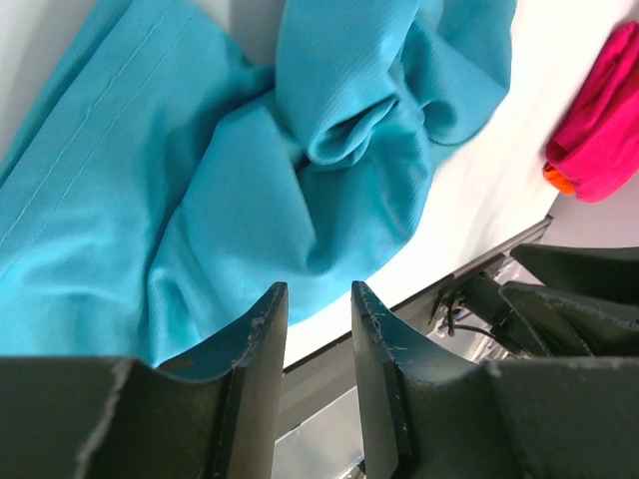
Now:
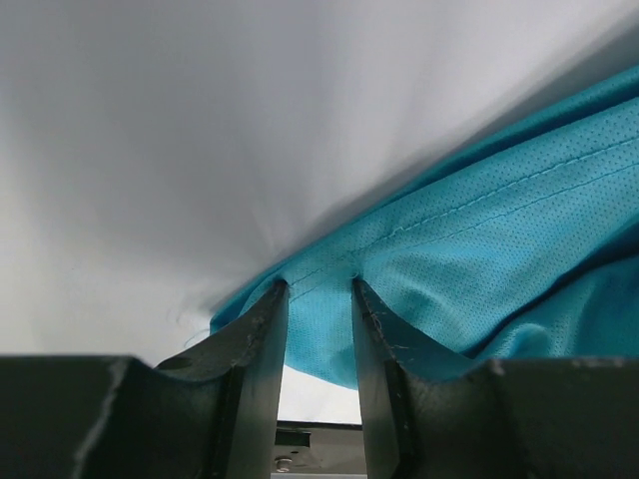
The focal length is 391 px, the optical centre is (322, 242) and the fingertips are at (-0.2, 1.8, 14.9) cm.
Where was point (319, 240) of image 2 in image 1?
out of view
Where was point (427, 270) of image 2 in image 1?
[55, 273]
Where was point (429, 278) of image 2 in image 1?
[62, 278]
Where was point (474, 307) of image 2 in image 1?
[115, 283]
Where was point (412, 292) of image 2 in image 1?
[68, 296]
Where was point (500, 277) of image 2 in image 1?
[110, 254]
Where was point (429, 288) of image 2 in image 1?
[71, 285]
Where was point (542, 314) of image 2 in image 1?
[160, 257]
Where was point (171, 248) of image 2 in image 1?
out of view
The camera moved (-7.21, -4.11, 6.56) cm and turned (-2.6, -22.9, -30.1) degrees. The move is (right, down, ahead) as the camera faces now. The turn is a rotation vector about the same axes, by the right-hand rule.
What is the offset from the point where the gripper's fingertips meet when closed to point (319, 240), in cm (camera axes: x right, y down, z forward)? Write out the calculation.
Same point in image 1: out of view, so can't triangulate
Depth by eye: about 13.2 cm
Right of the camera = (x - centre x) * depth / focal length = (319 - 322) * 13.2 / 391 = -0.1 cm
Down from the camera = (y - centre y) * depth / focal length = (240 - 242) * 13.2 / 391 = -0.1 cm
From the fingertips = (right, down, depth) - fingertips = (-0.1, -0.1, 13.2) - (-0.2, 1.8, 14.9) = (0.1, -1.9, -1.7) cm
Would the fingertips close on that exact spot? no
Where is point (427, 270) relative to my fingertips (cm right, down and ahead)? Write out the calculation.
Same point in image 1: (55, 273)
Lens distortion: small
Without the rotation = (55, 273) rotated by (2.6, 22.9, 30.1) degrees = (257, 172)
Disparity in x = 257 - 427 = -170 px
Pixels from centre = 257 - 322 = -65 px
Depth = (focal length * move right - pixels from centre * move ahead) / disparity = (391 * (-7.21) - (-65) * 6.56) / (-170) = (-2819.11 - (-426.4)) / (-170) = -2392.71 / (-170) = 14.1 cm
Right of the camera = (x - centre x) * depth / focal length = (427 - 322) * 14.1 / 391 = 3.8 cm
Down from the camera = (y - centre y) * depth / focal length = (270 - 242) * 14.1 / 391 = 1.0 cm
From the fingertips = (right, down, depth) - fingertips = (3.8, 1.0, 14.1) - (-0.2, 1.8, 14.9) = (4.0, -0.8, -0.8) cm
Would the fingertips close on that exact spot? maybe
